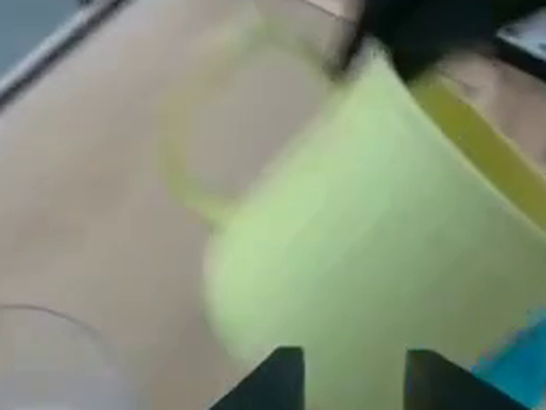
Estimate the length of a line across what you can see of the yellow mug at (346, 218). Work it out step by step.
Real size ~ 10.1 cm
Endpoints: (227, 347), (458, 98)
Size in pixels = sqrt((458 - 227)**2 + (347 - 98)**2) = 340 px
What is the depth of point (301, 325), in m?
0.181
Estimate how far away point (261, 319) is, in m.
0.187
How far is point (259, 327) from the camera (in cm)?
18.7
